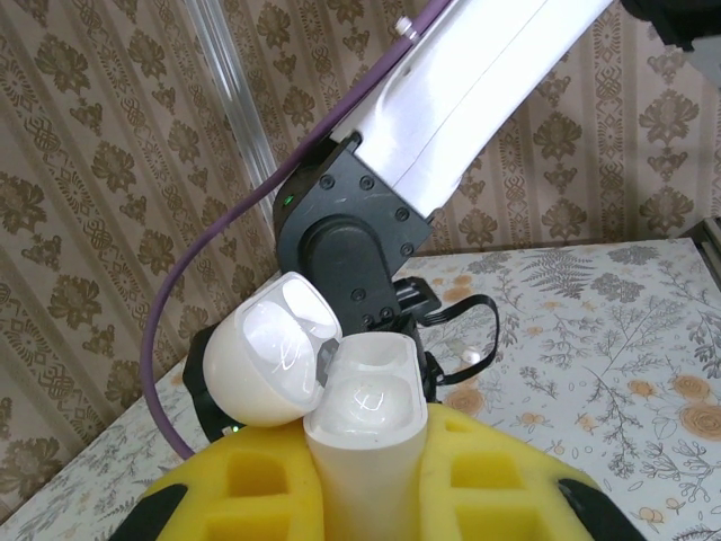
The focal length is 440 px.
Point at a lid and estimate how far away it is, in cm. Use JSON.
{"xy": [268, 354], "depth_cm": 6.8}
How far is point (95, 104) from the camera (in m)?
0.597
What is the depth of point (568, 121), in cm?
64.4
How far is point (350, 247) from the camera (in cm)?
19.0
